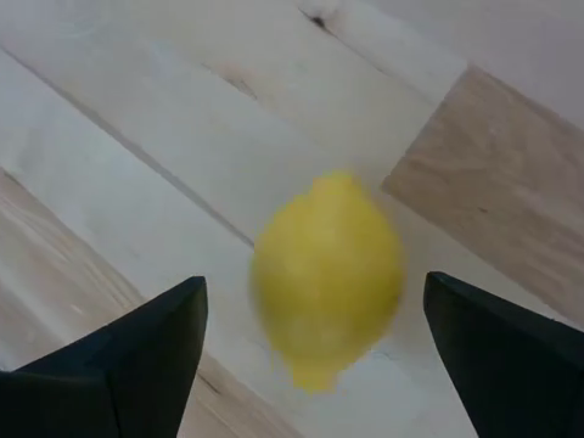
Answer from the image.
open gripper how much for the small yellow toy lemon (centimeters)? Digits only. 5.0
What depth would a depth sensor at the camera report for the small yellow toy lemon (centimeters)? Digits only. 10.9
